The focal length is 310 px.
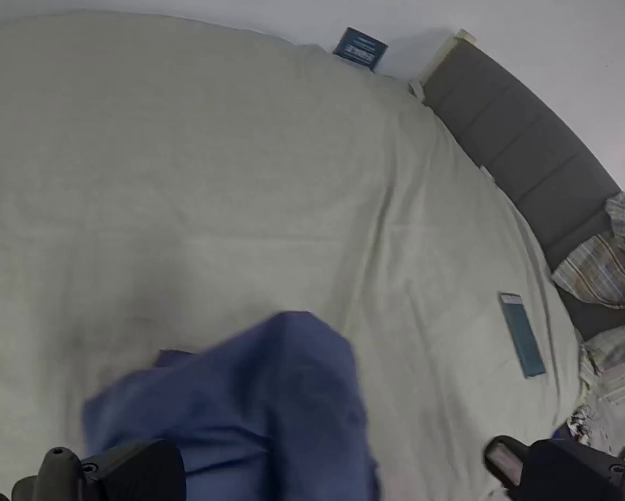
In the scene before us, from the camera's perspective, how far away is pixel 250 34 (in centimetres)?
74.2

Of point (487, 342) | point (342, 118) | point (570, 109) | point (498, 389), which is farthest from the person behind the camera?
point (570, 109)

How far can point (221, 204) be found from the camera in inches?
13.28

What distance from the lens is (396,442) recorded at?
0.26 m

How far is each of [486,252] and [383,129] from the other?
340mm

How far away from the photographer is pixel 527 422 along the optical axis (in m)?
0.34

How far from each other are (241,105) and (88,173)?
0.28m

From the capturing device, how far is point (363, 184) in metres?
0.47

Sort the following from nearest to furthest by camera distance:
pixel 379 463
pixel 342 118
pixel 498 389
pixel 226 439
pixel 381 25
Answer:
pixel 226 439
pixel 379 463
pixel 498 389
pixel 342 118
pixel 381 25

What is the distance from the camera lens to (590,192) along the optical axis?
1.737 feet

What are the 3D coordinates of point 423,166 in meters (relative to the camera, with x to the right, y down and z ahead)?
(0.229, -0.181, 0.607)

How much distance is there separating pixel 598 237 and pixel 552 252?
0.437 ft

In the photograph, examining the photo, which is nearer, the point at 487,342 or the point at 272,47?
the point at 487,342

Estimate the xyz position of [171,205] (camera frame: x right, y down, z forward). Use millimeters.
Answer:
(-150, -51, 307)

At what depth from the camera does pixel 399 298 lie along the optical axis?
0.37 meters

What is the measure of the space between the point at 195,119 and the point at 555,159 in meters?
0.82

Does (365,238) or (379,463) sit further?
(365,238)

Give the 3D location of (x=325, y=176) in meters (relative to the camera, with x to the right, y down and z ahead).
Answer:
(0.017, -0.110, 0.448)

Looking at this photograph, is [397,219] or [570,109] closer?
[397,219]

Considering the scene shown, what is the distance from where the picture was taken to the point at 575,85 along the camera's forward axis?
1167 millimetres

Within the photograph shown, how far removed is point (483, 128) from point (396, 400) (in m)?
0.88

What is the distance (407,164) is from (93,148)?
52.6 centimetres

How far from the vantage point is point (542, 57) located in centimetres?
104.7
